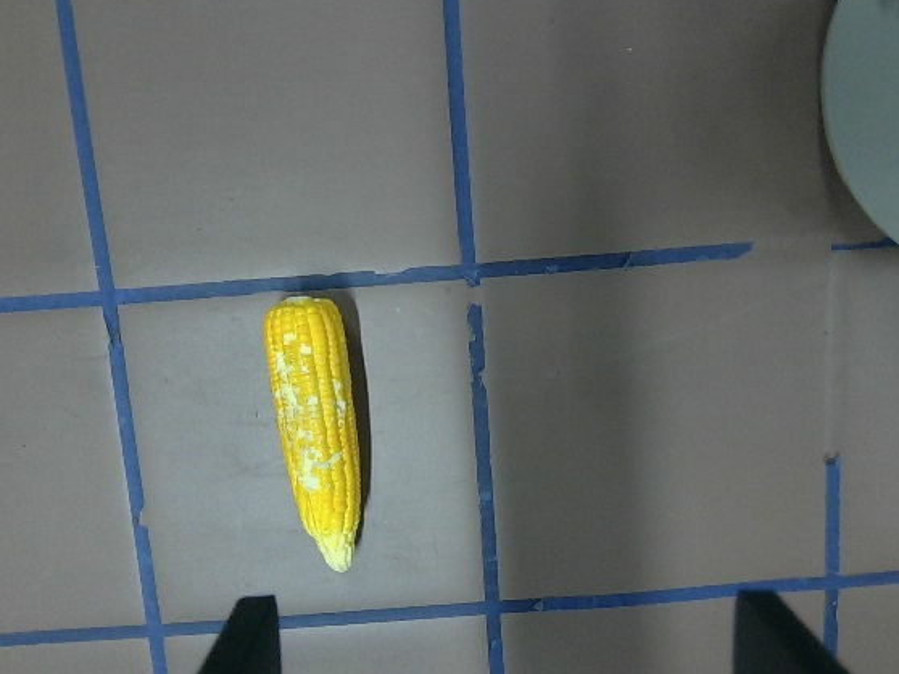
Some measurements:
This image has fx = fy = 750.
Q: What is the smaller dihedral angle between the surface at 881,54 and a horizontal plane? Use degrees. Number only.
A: 78
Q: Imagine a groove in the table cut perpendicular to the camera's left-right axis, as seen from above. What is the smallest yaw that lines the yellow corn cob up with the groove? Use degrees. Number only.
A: 4
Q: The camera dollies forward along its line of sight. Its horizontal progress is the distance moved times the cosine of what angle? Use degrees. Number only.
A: 80
